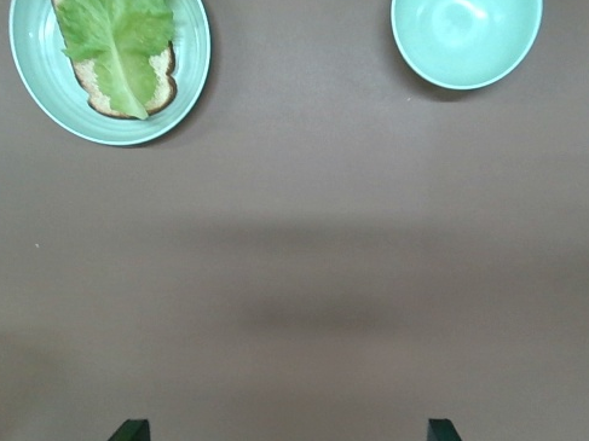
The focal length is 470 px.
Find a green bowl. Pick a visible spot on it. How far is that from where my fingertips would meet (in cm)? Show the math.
Where the fingertips would meet: at (290, 430), depth: about 16.4 cm
Green bowl: at (465, 12), depth: about 45.6 cm
Ahead = object depth - fingertip depth = 45.6 - 16.4 = 29.2 cm
Right of the fingertips: about 15.3 cm
Down from the fingertips: about -29.8 cm
Straight-line distance = sqrt(ahead^2 + right^2 + down^2) = sqrt(29.2^2 + 15.3^2 + (-29.8)^2) = 44.4 cm
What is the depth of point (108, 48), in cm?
45.1
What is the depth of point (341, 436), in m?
0.57
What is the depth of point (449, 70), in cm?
45.8
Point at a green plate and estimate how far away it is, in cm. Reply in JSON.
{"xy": [38, 45], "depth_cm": 47.6}
